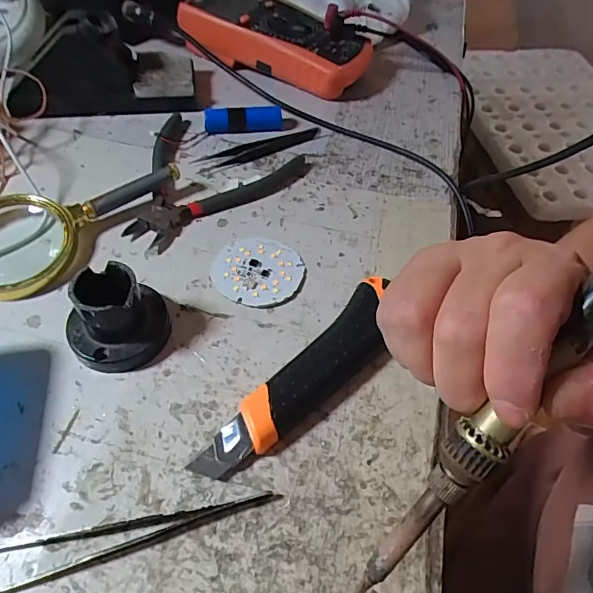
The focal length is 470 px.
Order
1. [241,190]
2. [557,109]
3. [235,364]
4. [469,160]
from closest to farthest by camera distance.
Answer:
[235,364] < [241,190] < [469,160] < [557,109]

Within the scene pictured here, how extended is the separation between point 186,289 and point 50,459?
0.124 meters

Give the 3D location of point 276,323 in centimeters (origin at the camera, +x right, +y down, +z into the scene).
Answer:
(-1.3, 1.7, 29.7)

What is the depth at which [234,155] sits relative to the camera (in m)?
0.388

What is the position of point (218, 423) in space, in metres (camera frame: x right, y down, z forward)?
(-0.042, 0.069, 0.256)

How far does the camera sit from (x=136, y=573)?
8.33 inches

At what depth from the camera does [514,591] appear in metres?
0.283

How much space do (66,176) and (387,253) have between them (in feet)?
0.850

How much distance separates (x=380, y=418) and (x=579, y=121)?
1.043 m

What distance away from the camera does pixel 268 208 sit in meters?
0.358

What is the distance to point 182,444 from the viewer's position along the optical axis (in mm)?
248

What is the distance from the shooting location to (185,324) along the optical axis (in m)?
0.294

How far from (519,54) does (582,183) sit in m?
0.500

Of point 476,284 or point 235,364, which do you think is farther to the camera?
point 235,364

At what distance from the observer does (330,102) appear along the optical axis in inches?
17.99

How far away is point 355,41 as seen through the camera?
457 millimetres

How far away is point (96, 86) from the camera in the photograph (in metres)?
0.411

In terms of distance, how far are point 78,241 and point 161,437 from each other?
154mm

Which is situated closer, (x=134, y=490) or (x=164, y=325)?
(x=134, y=490)

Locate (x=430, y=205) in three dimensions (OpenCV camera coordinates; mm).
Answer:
(106, -72, 373)

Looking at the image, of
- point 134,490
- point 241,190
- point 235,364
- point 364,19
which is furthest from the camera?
point 364,19

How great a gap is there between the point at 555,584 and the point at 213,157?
1.194ft

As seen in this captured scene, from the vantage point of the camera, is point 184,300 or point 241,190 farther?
point 241,190
